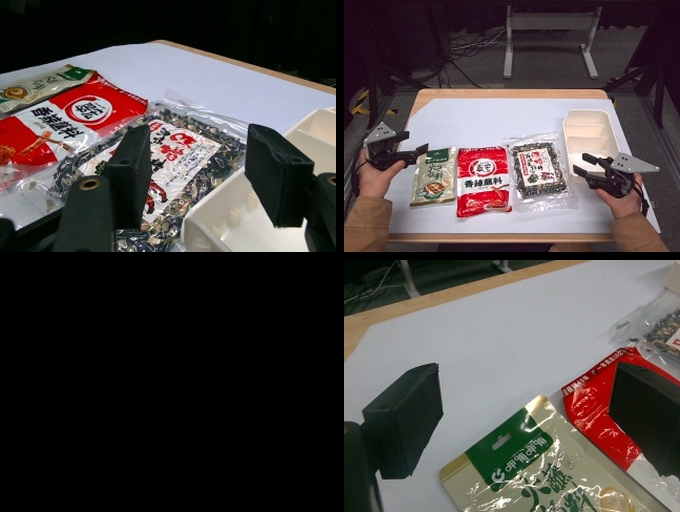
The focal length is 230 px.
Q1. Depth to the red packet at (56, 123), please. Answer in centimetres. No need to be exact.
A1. 32

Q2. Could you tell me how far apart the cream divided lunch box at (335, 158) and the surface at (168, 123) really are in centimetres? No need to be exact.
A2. 18

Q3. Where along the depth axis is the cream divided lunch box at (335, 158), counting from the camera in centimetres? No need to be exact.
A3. 17

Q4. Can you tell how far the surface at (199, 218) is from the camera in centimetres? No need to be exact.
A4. 15

